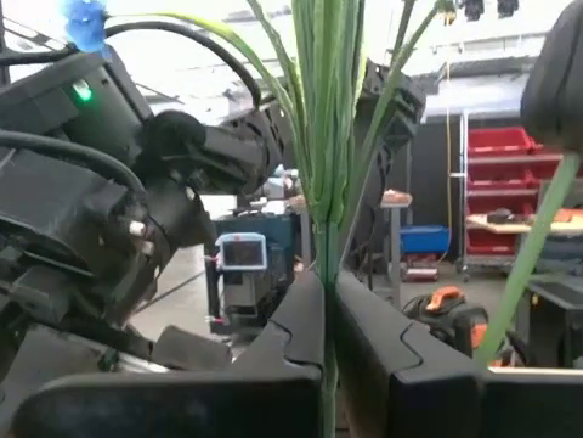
Looking from the camera, how much further away is the spot at pixel 188,211 than the spot at pixel 32,271?
A) 4.1 centimeters
B) 15.9 centimeters
C) 2.0 centimeters
D) 8.0 centimeters
-> D)
Looking from the camera, how much further away is the spot at pixel 165,90 than the spot at pixel 75,252?
A) 469.6 centimeters
B) 66.8 centimeters
C) 245.1 centimeters
D) 128.0 centimeters
-> A)
Looking from the camera, how much further away is the spot at pixel 480,179 than the spot at pixel 123,273?
A) 366.2 centimeters
B) 112.0 centimeters
C) 662.3 centimeters
D) 202.5 centimeters
-> A)
distance from camera to the spot at pixel 185,150?
A) 15.5 centimeters
B) 25.2 centimeters
C) 9.6 centimeters
-> B)
